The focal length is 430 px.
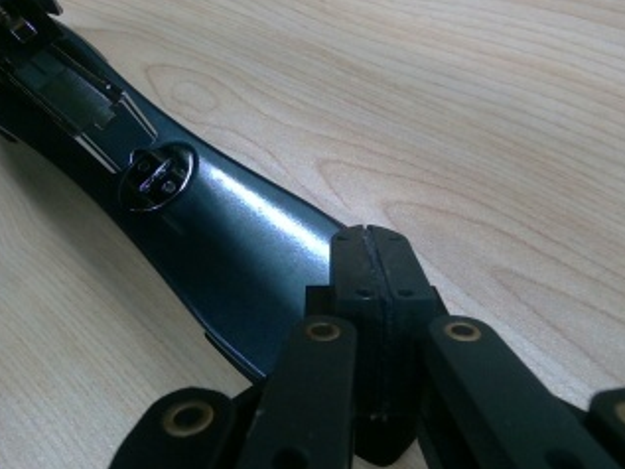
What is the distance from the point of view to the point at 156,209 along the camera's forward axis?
0.464 ft

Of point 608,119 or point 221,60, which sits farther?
point 221,60

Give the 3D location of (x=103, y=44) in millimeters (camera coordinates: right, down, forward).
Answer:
(-98, -89, 204)

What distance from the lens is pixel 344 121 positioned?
0.518 feet

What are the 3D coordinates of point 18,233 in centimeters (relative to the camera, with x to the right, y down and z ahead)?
(-11.0, 0.0, 16.4)

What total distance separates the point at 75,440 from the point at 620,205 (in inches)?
6.92

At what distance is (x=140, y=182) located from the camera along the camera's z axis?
0.14m

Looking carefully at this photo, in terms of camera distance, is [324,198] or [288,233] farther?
[324,198]

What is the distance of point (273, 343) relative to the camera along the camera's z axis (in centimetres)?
11.1

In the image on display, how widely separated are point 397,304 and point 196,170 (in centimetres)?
9.7

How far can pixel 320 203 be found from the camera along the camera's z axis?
145 millimetres

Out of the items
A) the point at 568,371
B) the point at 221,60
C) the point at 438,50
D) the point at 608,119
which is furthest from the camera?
the point at 221,60

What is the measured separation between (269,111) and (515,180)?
0.305ft

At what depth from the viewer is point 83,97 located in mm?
150

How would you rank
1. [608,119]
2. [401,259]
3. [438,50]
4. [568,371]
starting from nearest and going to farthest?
[401,259] → [568,371] → [608,119] → [438,50]

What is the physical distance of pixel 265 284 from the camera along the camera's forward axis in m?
0.12

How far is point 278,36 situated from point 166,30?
5.6 centimetres

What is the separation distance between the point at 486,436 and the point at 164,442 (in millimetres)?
33

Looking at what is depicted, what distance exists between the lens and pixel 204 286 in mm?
131

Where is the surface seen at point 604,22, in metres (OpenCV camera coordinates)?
(0.109, -0.079, 0.155)

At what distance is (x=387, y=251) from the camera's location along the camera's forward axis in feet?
0.28

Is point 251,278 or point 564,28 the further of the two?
point 564,28
